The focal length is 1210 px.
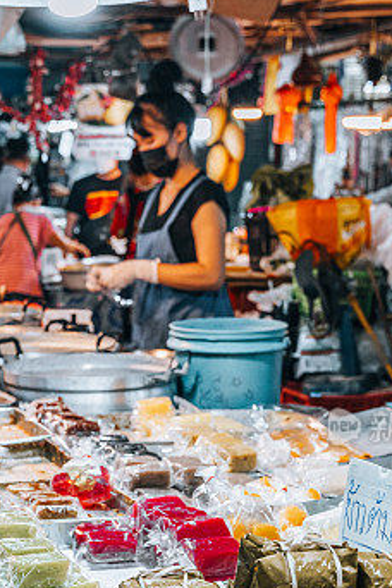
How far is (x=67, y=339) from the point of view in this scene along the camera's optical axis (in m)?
5.47

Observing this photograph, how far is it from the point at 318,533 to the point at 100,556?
0.46 meters

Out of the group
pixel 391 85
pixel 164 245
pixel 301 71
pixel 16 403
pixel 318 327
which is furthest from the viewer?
pixel 391 85

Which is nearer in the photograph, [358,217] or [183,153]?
[183,153]

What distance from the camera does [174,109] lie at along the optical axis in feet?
18.7

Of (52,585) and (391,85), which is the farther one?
(391,85)

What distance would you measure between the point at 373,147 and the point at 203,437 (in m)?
17.4

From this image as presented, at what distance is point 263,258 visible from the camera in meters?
10.4

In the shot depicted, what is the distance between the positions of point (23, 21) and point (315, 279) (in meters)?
3.72

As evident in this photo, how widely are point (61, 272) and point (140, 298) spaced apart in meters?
6.09

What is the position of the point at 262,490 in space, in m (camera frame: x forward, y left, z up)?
(2.78, -0.15, -0.46)

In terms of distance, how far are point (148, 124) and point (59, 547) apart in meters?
3.31

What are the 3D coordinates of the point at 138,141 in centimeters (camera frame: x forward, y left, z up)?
(572, 27, 70)

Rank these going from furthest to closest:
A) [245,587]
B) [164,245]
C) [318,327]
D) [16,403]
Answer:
1. [318,327]
2. [164,245]
3. [16,403]
4. [245,587]

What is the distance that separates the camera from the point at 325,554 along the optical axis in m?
1.68

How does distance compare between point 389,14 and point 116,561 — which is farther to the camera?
point 389,14

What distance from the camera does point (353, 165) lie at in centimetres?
1896

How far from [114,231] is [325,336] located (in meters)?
2.73

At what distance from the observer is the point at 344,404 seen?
5.85m

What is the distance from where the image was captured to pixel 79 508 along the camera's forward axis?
2808 mm

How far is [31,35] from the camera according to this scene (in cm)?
949

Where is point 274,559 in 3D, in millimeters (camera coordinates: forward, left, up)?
(1653, -109, -368)

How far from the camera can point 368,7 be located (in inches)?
405
